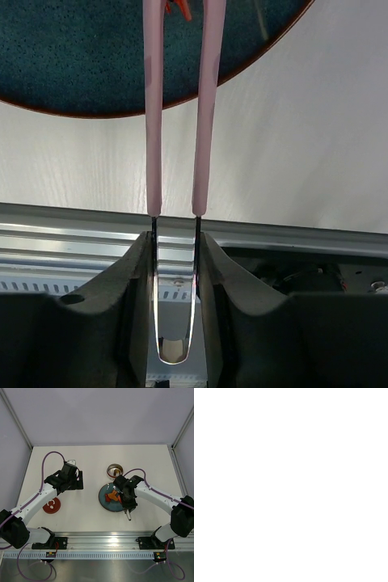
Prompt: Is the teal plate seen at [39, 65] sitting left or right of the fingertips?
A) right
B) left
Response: B

